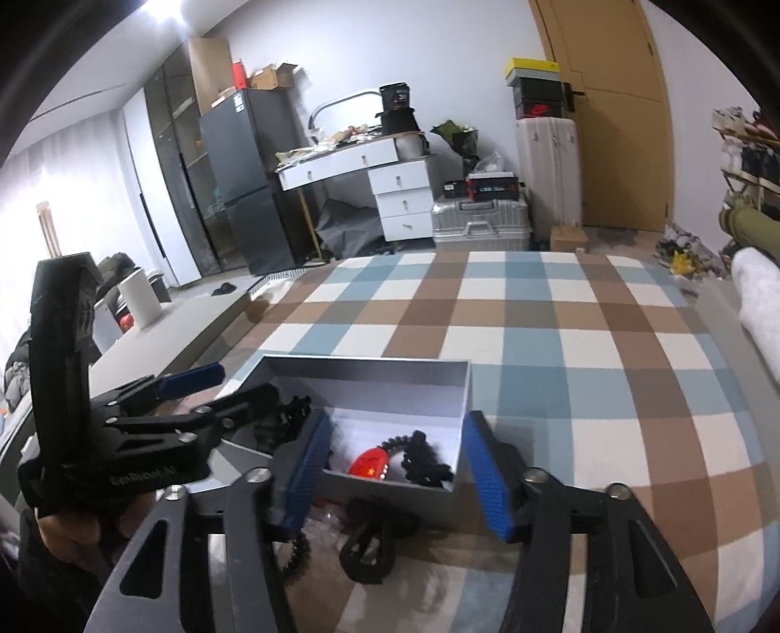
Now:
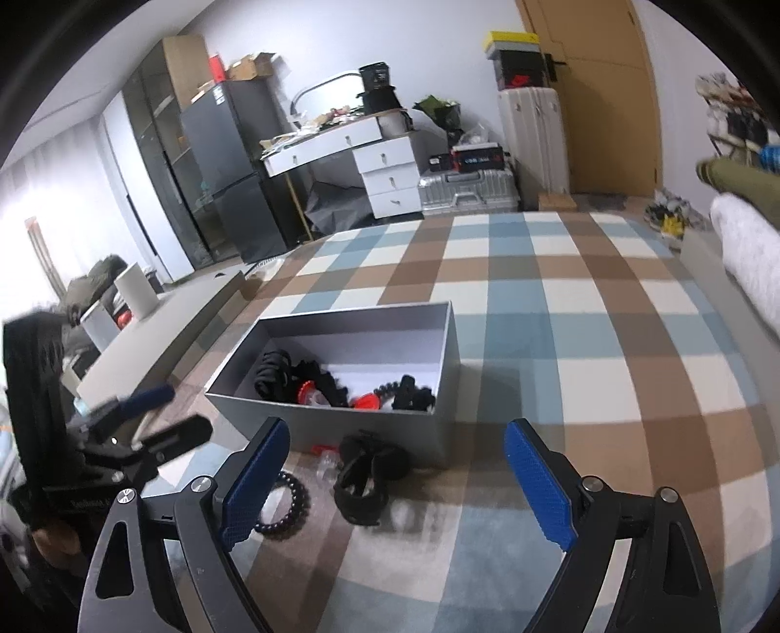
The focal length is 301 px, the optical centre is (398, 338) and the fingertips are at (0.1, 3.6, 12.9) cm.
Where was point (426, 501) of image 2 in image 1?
[432, 562]
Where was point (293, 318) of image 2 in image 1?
[301, 360]
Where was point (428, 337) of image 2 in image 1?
[444, 394]
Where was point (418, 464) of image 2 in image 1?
[427, 526]
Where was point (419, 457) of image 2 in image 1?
[429, 521]
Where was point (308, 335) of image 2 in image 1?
[316, 378]
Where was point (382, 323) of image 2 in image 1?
[398, 375]
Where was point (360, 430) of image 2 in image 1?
[370, 495]
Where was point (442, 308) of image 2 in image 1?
[461, 366]
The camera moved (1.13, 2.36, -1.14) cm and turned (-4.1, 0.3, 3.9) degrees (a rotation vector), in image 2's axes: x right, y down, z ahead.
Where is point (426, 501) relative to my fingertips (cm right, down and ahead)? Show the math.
In image 1: (432, 562)
Lens distortion: too large to triangulate
Depth ≈ 16.7 cm
Right of the camera ≈ 1.7 cm
Down from the camera ≈ 10.1 cm
Offset = (right, down, depth) - fingertips = (1.7, 10.1, 16.7) - (0.1, 3.6, 12.9) = (1.6, 6.5, 3.8) cm
Between the fingers? no
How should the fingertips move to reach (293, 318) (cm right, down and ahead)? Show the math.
In image 1: (301, 360)
Lens distortion: too large to triangulate
Depth ≈ 25.4 cm
Right of the camera ≈ -9.3 cm
Down from the camera ≈ -1.7 cm
Offset = (right, down, depth) - fingertips = (-9.3, -1.7, 25.4) - (0.1, 3.6, 12.9) = (-9.4, -5.3, 12.5) cm
Between the fingers? no
